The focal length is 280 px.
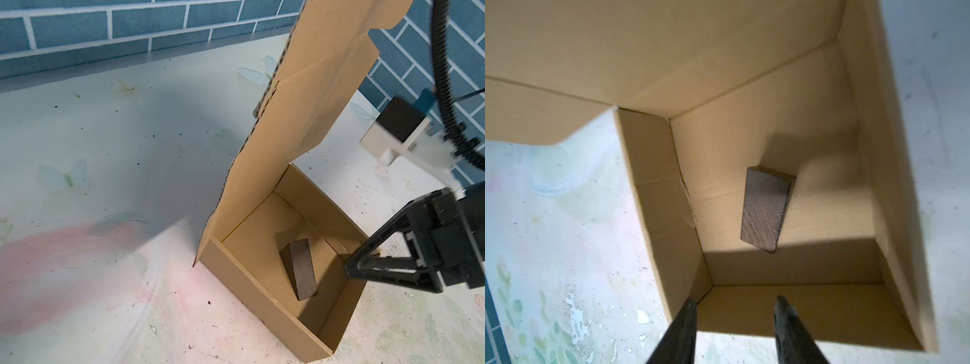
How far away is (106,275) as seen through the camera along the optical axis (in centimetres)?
26.4

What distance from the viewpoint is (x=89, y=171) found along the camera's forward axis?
31.9 centimetres

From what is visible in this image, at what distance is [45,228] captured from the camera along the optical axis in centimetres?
27.2

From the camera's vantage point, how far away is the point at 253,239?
333 millimetres

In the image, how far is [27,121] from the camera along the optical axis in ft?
1.077

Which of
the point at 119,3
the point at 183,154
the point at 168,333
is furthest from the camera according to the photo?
the point at 119,3

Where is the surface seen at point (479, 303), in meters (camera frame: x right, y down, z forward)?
(0.394, 0.186, 0.407)

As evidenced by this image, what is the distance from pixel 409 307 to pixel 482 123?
43.0 cm

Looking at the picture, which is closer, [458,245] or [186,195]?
[458,245]

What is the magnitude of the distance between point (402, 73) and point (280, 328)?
1.966 feet

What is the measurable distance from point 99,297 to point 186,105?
10.26 inches

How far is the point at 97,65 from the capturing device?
16.28 inches

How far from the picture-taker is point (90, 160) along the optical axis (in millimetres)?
326

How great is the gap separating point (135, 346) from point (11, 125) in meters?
0.242

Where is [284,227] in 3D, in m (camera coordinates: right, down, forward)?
(0.054, 0.057, 0.357)

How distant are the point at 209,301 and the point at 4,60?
327 mm

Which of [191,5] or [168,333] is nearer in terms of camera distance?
[168,333]

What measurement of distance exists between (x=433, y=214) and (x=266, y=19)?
0.534m

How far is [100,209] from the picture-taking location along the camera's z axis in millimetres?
298

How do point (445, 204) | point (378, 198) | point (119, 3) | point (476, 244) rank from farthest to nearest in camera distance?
point (378, 198) > point (119, 3) > point (445, 204) > point (476, 244)

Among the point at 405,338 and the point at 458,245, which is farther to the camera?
the point at 405,338

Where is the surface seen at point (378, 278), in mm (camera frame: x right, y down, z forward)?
(113, 75, 215)

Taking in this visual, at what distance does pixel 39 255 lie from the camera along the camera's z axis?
25.8cm
